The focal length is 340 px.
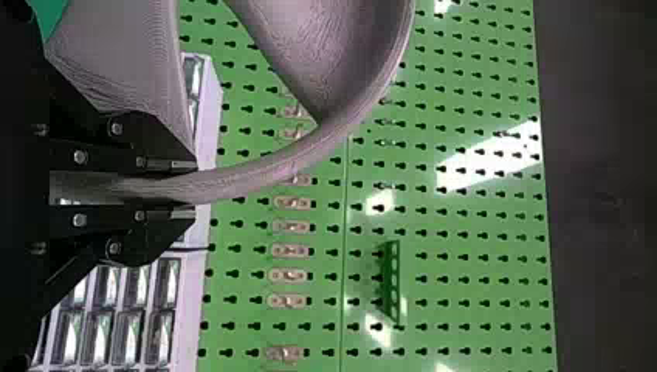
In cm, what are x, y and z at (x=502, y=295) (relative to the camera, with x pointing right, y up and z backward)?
(38.8, -23.8, -74.7)

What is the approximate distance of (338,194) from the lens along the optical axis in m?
0.727

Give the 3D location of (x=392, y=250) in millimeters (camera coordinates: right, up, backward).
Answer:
(129, -125, -688)

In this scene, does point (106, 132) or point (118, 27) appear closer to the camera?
point (106, 132)

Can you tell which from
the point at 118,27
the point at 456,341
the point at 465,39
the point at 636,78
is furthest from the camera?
the point at 636,78

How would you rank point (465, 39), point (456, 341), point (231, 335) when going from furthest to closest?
1. point (465, 39)
2. point (456, 341)
3. point (231, 335)

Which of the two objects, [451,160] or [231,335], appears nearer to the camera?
[231,335]

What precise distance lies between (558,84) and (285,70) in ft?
3.393

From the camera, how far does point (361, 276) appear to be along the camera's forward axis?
0.706 m

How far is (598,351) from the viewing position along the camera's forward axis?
33.10 inches

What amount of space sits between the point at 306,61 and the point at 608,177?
3.533ft

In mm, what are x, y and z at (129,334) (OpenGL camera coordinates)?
(-286, -206, -472)

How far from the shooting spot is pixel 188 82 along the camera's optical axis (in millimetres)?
560

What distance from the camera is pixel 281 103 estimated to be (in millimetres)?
741

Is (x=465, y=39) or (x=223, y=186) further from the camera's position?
(x=465, y=39)

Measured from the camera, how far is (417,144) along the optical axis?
2.547 ft

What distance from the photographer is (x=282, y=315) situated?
669 mm

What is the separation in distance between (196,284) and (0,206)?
568mm

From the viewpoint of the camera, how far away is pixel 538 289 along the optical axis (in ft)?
2.498

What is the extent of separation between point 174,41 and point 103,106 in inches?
1.67

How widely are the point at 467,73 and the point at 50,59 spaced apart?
858 millimetres

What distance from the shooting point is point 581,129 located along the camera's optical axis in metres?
0.927

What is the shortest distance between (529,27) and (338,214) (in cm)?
72.1
